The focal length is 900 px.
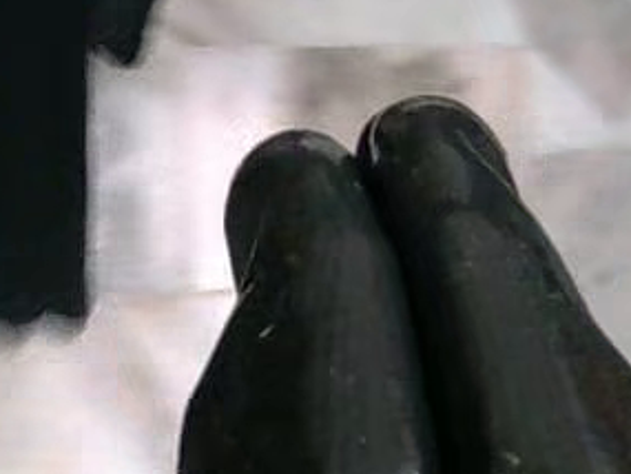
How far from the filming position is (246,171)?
0.09 meters

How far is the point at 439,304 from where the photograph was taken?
0.07 m

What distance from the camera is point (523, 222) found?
76mm

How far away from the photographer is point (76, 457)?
793 millimetres

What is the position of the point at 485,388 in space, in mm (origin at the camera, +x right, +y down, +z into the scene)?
(11, 10, 61)

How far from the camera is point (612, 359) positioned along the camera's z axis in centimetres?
6.5

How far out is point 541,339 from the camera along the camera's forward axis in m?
0.06

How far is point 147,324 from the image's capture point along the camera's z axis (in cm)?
86.4

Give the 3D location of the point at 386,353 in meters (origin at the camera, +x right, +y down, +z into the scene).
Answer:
(0.005, 0.008, 0.062)

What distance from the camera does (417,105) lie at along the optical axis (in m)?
0.10

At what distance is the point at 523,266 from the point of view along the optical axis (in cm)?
6.9
